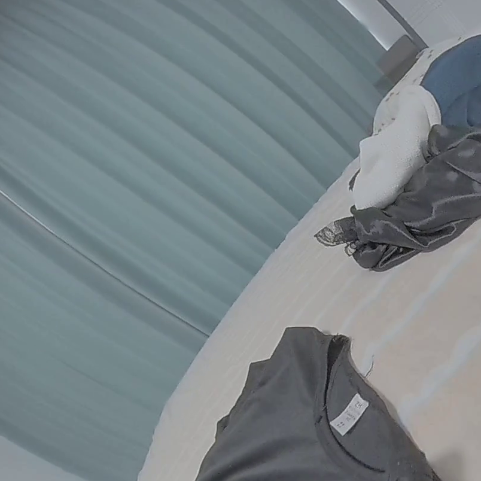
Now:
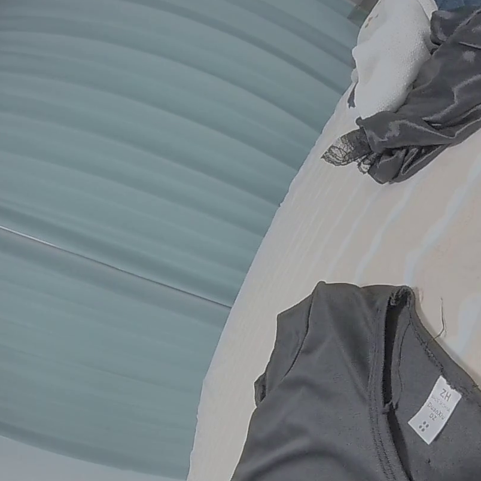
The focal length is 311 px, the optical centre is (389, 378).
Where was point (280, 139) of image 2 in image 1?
[288, 186]
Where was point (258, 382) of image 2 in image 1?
[221, 422]
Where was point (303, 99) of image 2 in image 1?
[316, 153]
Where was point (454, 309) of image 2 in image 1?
[393, 402]
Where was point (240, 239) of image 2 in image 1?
[230, 272]
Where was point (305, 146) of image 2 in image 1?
[309, 198]
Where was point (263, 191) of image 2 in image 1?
[262, 233]
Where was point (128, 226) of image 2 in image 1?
[127, 234]
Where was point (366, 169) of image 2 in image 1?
[351, 252]
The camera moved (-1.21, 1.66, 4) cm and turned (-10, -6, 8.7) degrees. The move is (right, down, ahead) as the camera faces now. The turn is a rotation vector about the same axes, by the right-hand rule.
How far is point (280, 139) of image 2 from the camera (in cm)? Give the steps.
Same point in image 1: (288, 186)
Lens distortion: too large to triangulate
Depth by eye ~ 115.0 cm
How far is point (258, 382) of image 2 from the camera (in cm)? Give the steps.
Same point in image 1: (221, 422)
Lens distortion: too large to triangulate
Depth by eye ~ 41.5 cm
